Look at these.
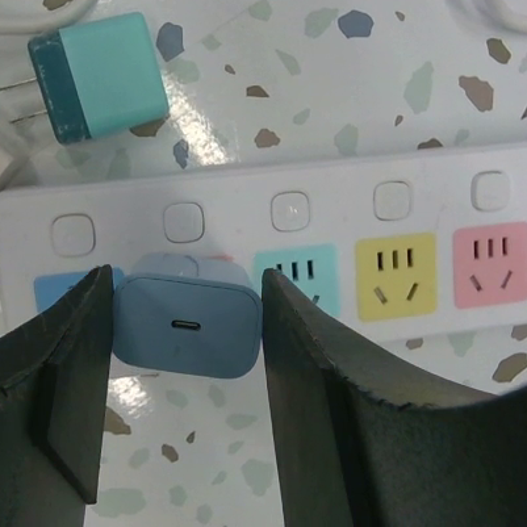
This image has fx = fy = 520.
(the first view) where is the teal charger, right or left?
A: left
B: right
A
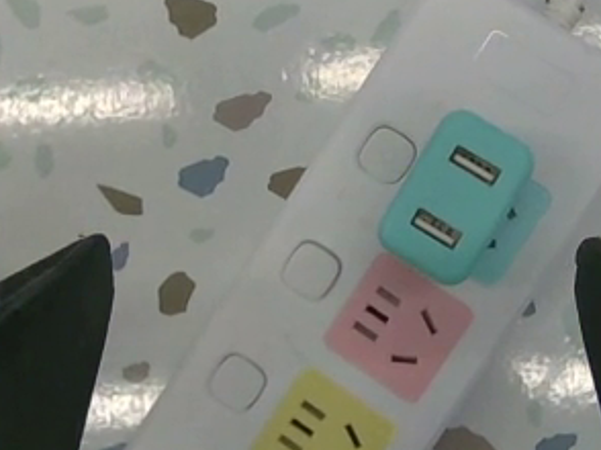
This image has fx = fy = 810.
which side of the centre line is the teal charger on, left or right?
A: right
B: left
A
